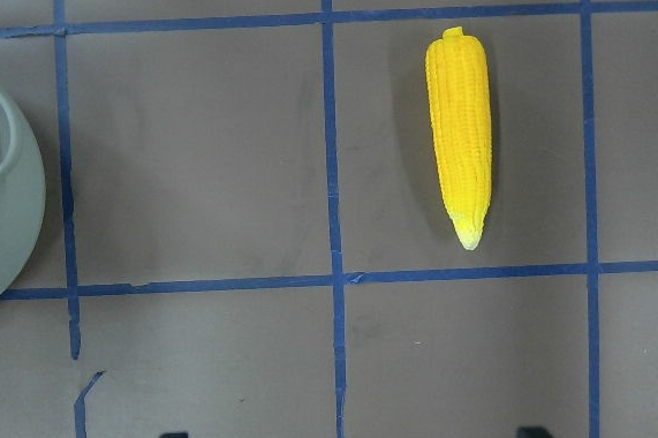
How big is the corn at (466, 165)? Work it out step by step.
Real size ≈ 18.7 cm
Opposite edges: (452, 28), (475, 247)
Size in the image = √((475 - 452)² + (247 - 28)²) = 220 px
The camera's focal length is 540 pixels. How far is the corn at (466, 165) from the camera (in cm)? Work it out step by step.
Distance from the camera = focal length · real size / size in the image = 540 · 18.7 / 220 = 45.9 cm
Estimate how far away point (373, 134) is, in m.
0.486
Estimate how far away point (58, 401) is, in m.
0.496
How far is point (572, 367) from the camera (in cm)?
49.8
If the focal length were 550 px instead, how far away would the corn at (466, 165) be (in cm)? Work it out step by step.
Distance from the camera = focal length · real size / size in the image = 550 · 18.7 / 220 = 46.8 cm
